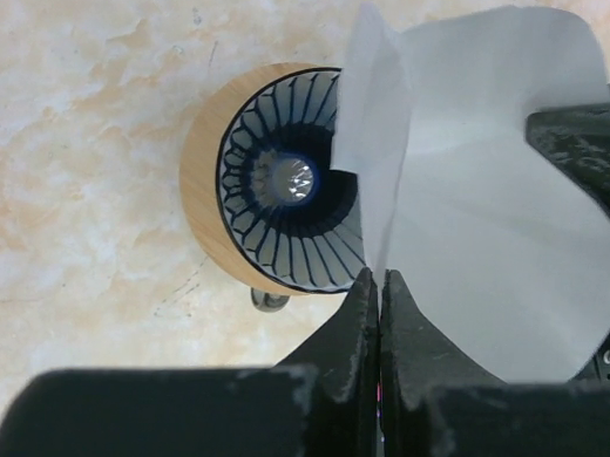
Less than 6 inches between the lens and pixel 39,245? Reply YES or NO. NO.
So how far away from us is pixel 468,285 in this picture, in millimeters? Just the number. 165
